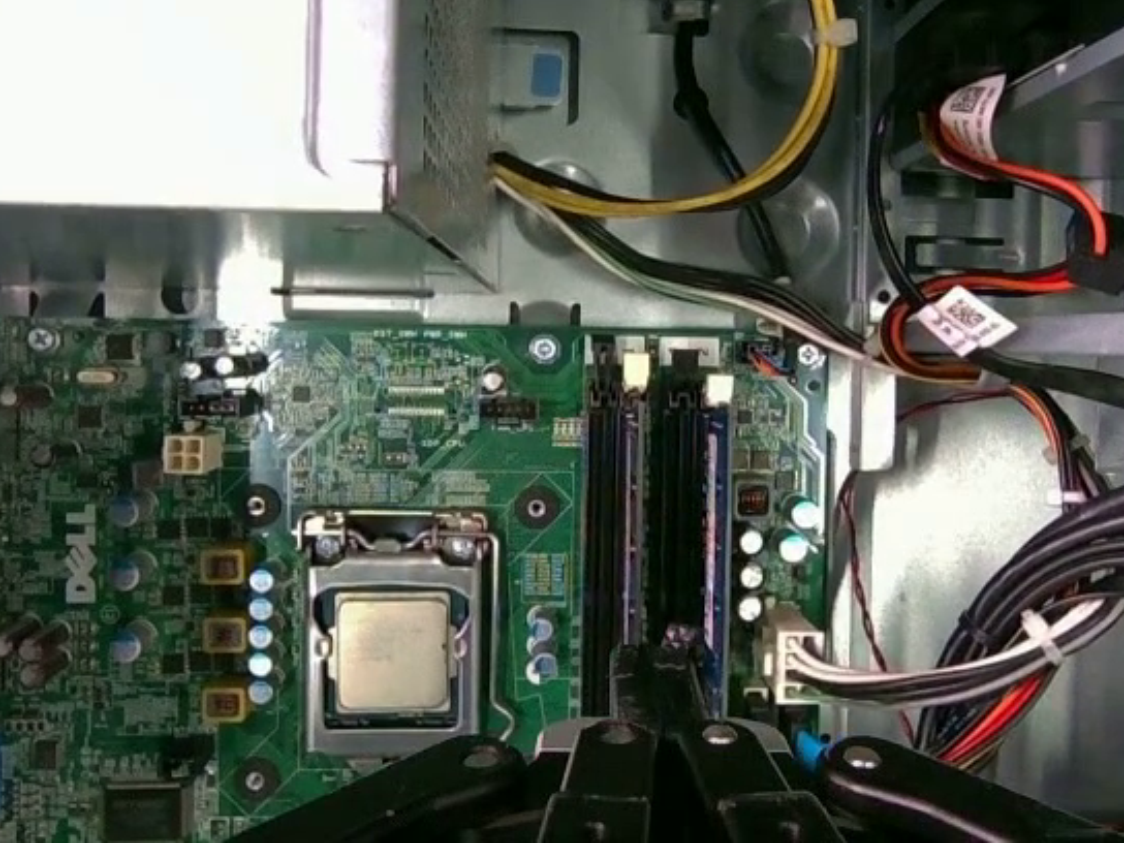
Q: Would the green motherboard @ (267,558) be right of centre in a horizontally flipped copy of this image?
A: yes
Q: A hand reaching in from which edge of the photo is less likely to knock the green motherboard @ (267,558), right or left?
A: right
